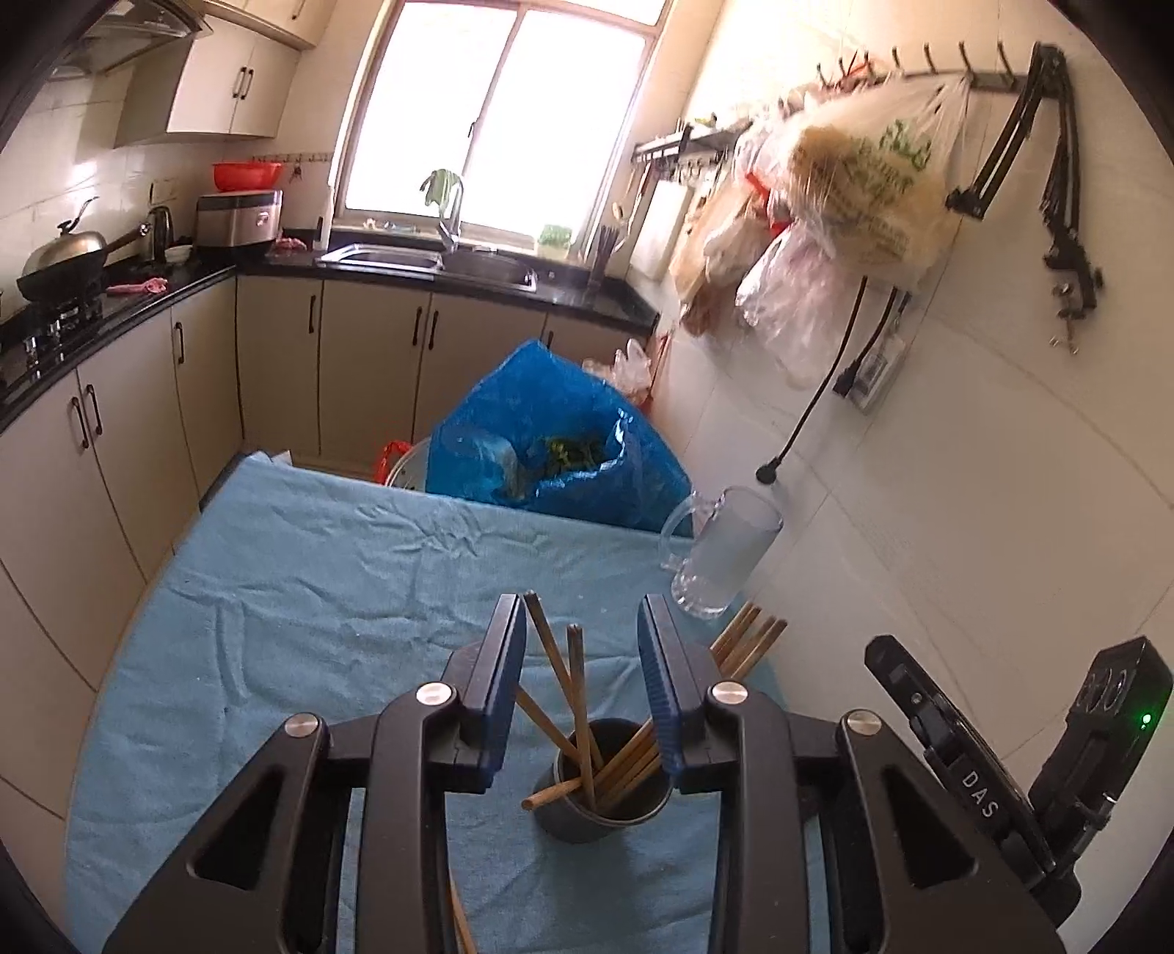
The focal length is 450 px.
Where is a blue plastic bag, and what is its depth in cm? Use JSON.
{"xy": [543, 456], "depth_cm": 85.8}
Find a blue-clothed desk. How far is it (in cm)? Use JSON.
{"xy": [293, 587], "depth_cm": 38.4}
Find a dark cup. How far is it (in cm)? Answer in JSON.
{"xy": [613, 781], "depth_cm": 27.4}
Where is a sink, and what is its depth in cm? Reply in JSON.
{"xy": [434, 257], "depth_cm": 144.7}
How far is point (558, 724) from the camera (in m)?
0.37
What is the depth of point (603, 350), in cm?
142.2
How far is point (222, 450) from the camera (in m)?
1.26
